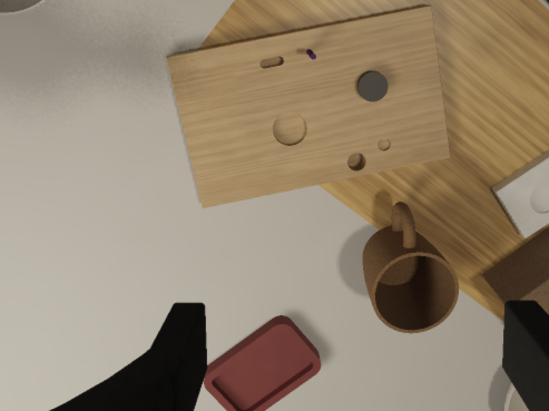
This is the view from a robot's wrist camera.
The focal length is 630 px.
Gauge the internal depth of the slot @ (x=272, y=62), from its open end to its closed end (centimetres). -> 1
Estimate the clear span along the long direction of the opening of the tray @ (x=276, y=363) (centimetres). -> 8
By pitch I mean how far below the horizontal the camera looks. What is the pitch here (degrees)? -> 70
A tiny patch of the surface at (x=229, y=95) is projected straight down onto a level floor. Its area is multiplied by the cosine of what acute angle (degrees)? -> 0
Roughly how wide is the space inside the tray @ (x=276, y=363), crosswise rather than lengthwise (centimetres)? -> 5
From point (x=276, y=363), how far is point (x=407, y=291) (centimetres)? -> 14
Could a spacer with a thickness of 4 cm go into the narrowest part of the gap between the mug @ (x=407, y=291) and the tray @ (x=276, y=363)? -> yep
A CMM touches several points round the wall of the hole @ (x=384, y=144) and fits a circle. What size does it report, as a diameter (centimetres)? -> 1
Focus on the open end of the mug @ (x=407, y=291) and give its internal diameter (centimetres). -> 6
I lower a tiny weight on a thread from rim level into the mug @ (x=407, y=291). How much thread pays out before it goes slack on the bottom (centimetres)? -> 7
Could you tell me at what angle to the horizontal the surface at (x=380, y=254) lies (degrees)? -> 87
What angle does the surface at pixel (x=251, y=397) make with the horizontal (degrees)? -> 1
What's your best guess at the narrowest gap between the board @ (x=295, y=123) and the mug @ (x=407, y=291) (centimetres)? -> 3
